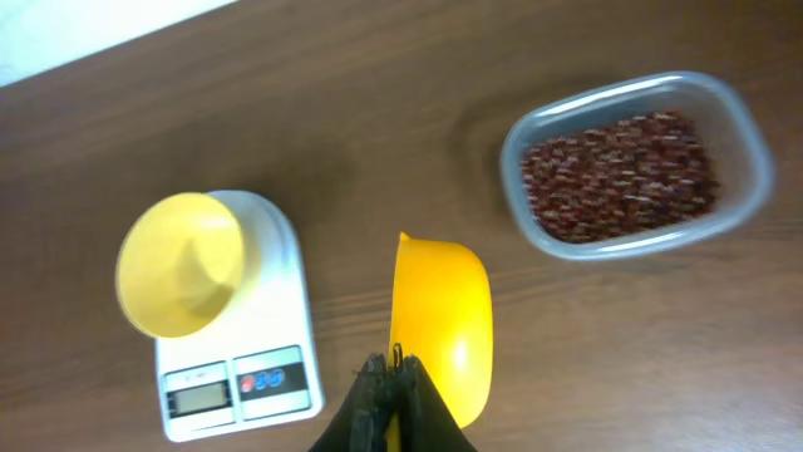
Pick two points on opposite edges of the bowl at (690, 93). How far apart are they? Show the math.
Real size ≈ 12.4 cm
Edges: (614, 84), (656, 252)
Apparent size = √((656 − 614)² + (252 − 84)²) = 173 px
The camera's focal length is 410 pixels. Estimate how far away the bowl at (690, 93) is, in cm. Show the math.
Distance = focal length × real size ÷ apparent size = 410 × 12.4 ÷ 173 = 29.4 cm
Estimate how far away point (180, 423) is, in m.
0.367
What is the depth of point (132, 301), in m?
0.335
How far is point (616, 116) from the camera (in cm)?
31.4
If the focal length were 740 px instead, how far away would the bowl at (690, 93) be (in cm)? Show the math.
Distance = focal length × real size ÷ apparent size = 740 × 12.4 ÷ 173 = 53.0 cm
